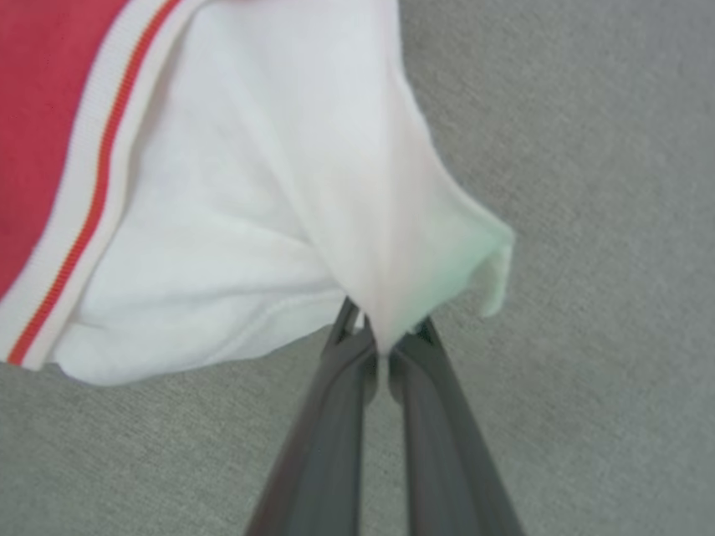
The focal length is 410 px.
Point (153, 287) is how far from the camera, in cm? A rough figure will do. 15 cm
Is point (122, 434) less than 30 cm away from where the picture was taken? Reply YES or NO. YES
From the camera's viewpoint, is point (192, 324) closer in than point (689, 206)? Reply YES or NO. YES
Not the pixel distance, the real one: how far is point (153, 287) from point (689, 206), in cm? A rough figure will do. 24 cm
I'm trying to tell which is farther from the camera, point (242, 298) or point (671, 324). point (671, 324)
Can you tell if point (120, 203) is more than 7 cm away from the camera? Reply YES or NO. YES
